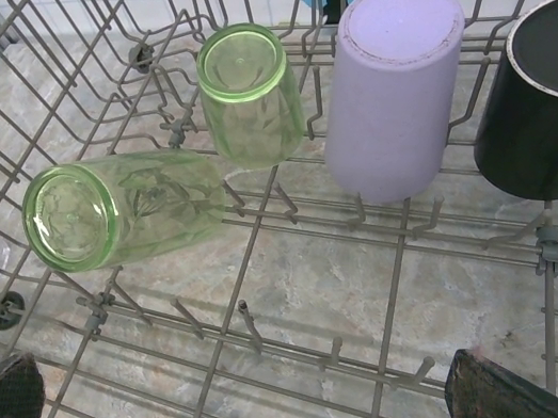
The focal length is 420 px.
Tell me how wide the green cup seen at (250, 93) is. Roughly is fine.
3in.
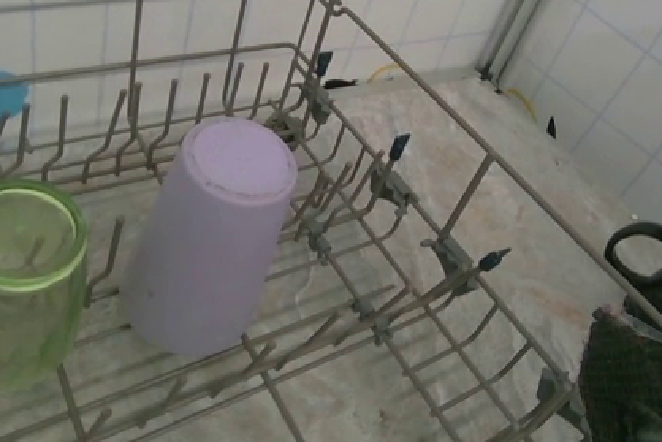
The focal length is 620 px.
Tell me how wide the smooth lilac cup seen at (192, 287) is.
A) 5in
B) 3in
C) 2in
B
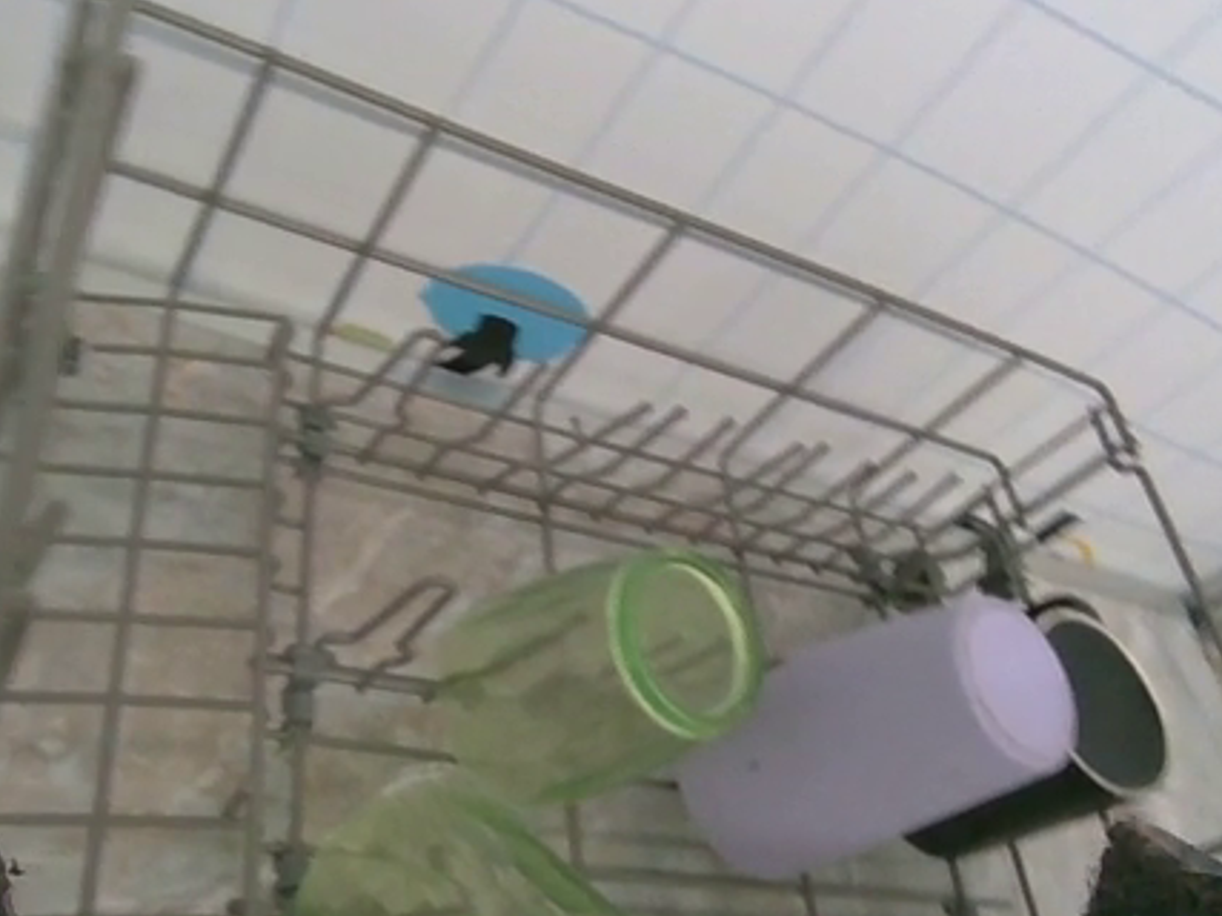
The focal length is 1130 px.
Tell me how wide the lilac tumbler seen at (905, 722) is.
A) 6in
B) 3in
B
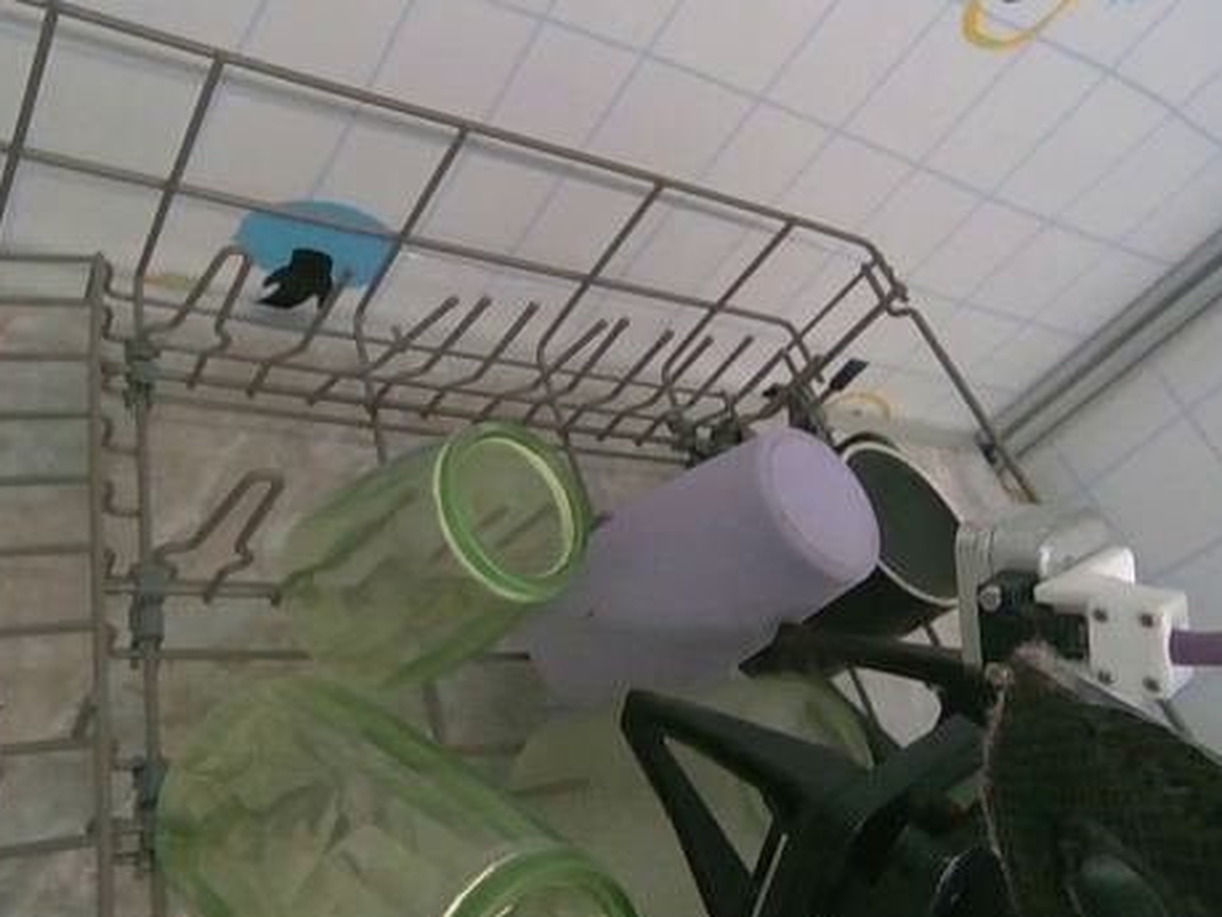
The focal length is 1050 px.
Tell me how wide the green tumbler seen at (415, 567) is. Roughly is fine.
3in.
